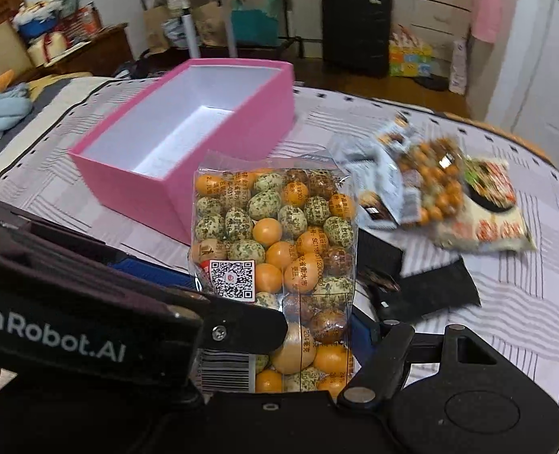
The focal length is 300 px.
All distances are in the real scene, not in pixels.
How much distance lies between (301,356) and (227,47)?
1749 mm

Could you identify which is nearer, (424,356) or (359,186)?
(424,356)

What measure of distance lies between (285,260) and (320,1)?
1619 millimetres

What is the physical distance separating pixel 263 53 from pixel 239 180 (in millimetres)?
1609

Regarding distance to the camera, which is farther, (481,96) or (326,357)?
(481,96)

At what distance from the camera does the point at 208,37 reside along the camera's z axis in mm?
1453

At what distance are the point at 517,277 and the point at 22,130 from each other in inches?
49.78

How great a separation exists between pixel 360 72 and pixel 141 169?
57.26 inches

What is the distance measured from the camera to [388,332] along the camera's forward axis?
9.6cm

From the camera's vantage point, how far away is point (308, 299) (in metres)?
0.126

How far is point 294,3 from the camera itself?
1.388 m

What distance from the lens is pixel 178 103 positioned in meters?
0.504

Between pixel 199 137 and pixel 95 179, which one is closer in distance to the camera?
pixel 95 179

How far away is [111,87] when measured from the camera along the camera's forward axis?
0.738 metres

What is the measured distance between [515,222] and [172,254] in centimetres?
40.9

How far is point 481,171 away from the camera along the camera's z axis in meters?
0.326

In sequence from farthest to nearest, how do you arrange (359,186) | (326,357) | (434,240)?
(359,186)
(434,240)
(326,357)

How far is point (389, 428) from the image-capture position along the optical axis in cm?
4.5

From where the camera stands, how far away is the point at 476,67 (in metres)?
1.165

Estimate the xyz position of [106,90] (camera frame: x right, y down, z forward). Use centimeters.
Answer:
(-50.9, -41.7, 73.0)

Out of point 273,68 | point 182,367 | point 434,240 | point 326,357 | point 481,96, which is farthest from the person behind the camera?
point 481,96

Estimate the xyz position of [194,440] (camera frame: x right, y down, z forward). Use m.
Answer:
(-0.015, 0.038, 0.043)

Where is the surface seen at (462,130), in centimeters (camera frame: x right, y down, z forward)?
(33.4, -18.1, 46.2)
